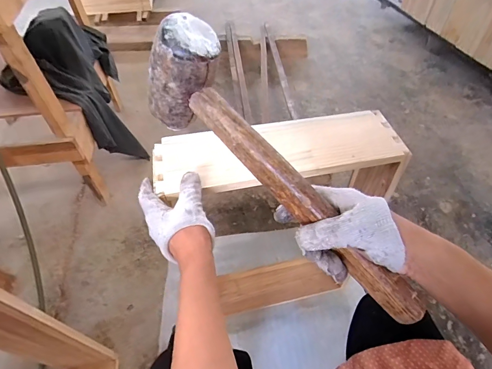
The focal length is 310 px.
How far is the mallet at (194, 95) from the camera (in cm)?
30.2
